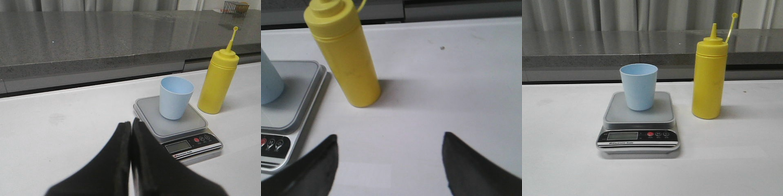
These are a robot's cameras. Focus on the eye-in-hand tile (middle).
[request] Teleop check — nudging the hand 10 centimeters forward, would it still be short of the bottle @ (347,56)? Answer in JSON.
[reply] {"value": true}
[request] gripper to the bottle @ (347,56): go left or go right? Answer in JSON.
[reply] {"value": "left"}
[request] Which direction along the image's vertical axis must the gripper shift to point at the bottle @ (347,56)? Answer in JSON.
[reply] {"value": "up"}
